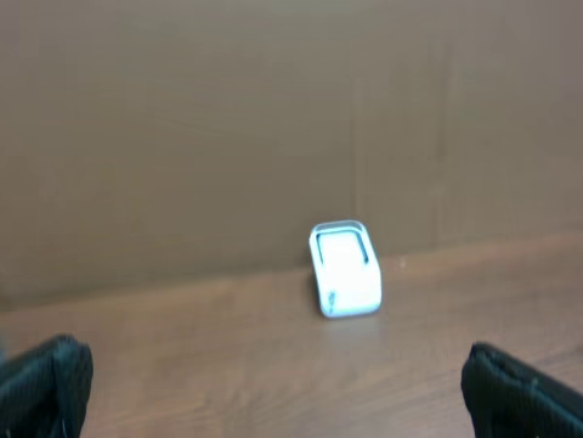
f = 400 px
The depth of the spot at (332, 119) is 61.3 cm.
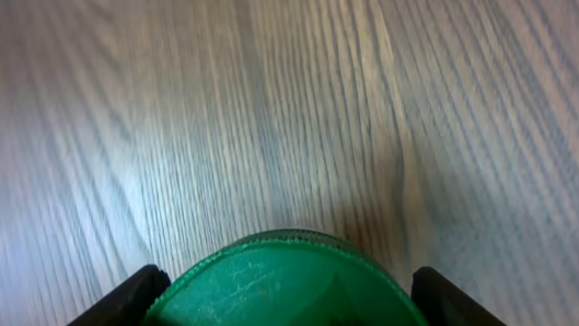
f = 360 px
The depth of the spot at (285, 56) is 20.4 cm.
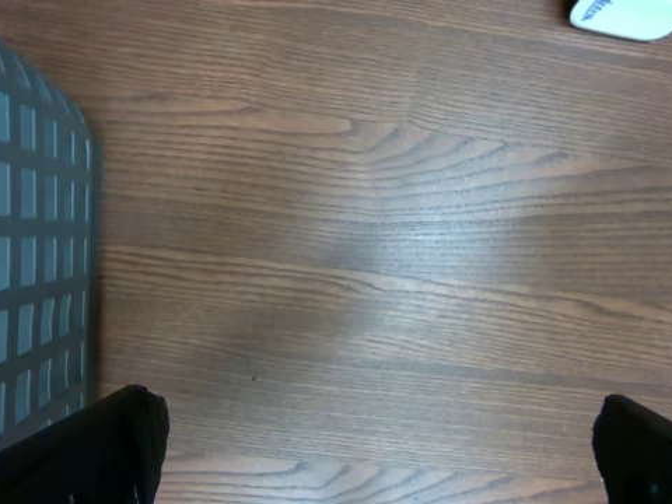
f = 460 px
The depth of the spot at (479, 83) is 37.0 cm.
